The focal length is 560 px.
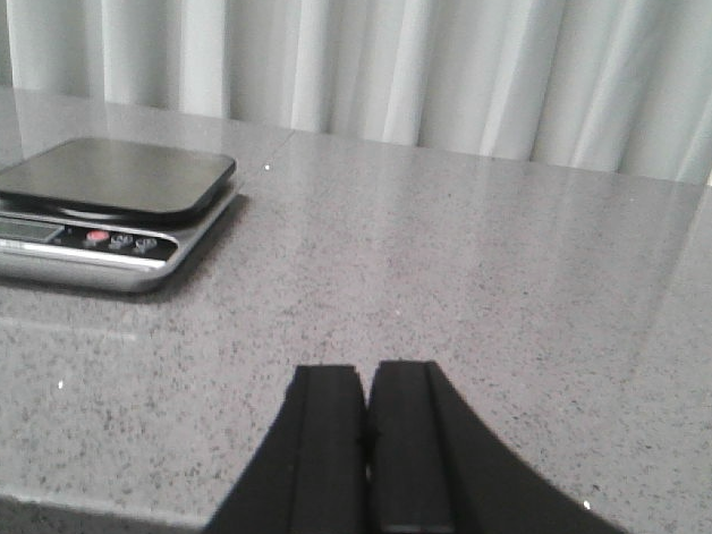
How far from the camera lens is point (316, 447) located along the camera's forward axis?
84 millimetres

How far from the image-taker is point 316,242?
43.5 centimetres

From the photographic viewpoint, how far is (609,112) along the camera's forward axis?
74.8 centimetres

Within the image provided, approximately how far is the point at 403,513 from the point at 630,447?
0.234m

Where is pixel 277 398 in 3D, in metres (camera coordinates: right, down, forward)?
(-0.037, 0.062, 0.265)

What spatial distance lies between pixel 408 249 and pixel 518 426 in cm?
20.1

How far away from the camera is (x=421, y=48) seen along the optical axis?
73.5 centimetres

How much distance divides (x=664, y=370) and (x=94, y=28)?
2.602ft

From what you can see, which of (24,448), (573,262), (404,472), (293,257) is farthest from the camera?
(573,262)

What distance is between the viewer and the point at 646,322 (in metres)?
0.387

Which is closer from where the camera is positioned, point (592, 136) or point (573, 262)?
point (573, 262)

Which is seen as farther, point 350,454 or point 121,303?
point 121,303

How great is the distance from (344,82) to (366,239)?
399 millimetres

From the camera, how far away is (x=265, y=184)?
547mm

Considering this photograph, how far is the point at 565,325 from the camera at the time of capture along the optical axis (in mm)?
367

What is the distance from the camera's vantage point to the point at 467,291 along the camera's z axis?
1.288ft

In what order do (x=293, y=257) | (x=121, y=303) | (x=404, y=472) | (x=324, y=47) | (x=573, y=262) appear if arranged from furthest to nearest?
(x=324, y=47) → (x=573, y=262) → (x=293, y=257) → (x=121, y=303) → (x=404, y=472)

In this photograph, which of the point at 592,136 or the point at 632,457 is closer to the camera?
the point at 632,457

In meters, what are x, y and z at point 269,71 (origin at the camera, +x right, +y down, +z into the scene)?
(-0.122, -0.274, 0.780)

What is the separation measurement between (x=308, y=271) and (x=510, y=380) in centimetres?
15.4

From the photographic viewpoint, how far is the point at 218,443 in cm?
23.5

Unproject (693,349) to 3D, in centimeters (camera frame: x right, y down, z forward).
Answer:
(21.5, 5.3, 36.1)

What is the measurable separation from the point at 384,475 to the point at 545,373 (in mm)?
255
